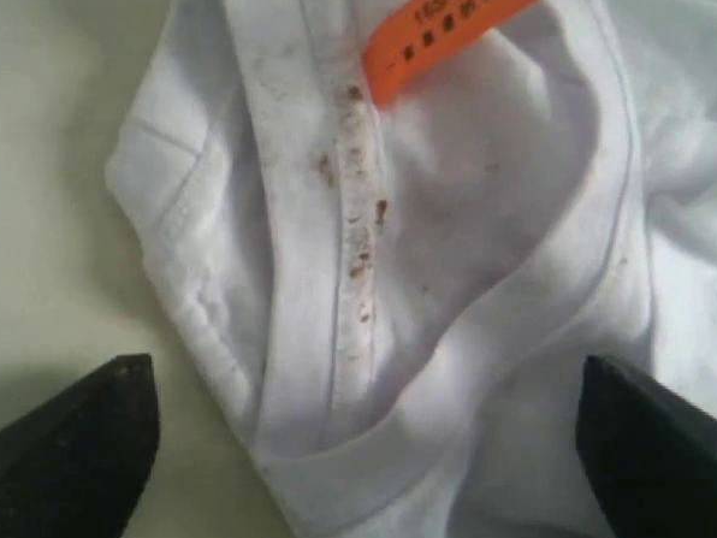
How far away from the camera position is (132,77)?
0.441 ft

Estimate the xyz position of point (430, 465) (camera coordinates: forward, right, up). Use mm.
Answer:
(122, 15, -40)

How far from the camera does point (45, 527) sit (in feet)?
0.275

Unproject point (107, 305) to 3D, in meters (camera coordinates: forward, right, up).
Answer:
(0.130, -0.054, -0.008)

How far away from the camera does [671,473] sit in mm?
90

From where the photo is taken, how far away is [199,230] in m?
0.125

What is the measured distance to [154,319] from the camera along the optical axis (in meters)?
0.132

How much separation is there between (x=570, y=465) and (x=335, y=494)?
0.160 ft

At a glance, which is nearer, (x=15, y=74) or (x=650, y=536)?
(x=650, y=536)

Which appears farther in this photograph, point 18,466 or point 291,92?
point 291,92

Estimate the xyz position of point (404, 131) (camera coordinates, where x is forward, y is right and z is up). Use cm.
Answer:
(13.8, 1.1, 3.2)

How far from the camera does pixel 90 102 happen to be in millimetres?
131

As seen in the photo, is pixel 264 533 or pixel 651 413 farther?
pixel 264 533

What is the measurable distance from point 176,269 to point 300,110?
44 mm

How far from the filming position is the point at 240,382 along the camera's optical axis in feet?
0.408

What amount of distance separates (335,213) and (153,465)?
2.49 inches

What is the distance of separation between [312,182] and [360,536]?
0.073m

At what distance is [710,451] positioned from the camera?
0.082m

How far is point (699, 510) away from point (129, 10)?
5.72 inches

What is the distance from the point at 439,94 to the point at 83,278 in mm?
91

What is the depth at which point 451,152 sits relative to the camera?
0.138 meters
